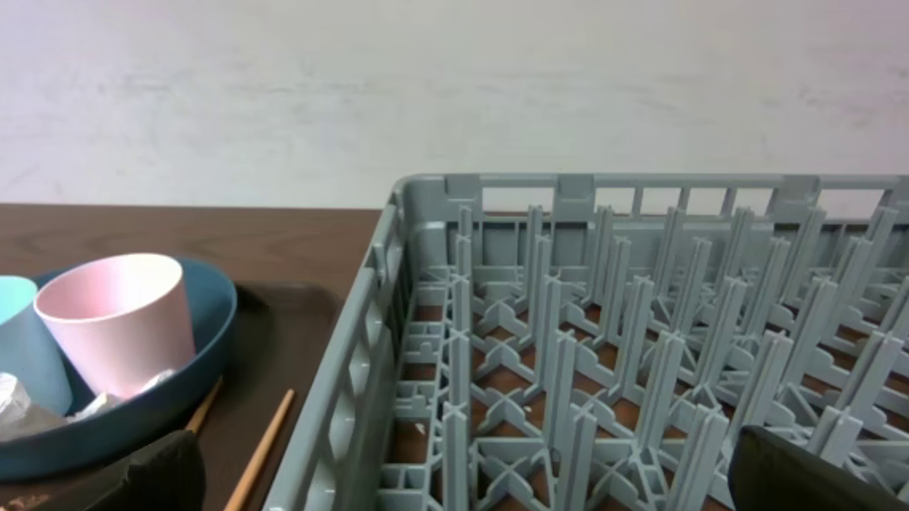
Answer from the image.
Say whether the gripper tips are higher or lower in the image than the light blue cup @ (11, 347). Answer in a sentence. In the image, the gripper tips appear lower than the light blue cup @ (11, 347).
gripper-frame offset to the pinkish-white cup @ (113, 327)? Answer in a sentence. The gripper should go 191 mm to the left, 64 mm down and 168 mm forward.
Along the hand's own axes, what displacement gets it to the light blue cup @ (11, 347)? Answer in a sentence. In the tool frame, the offset from the fingertips to the light blue cup @ (11, 347) is 247 mm to the left, 75 mm down and 163 mm forward.
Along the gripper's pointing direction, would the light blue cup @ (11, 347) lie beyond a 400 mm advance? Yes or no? No
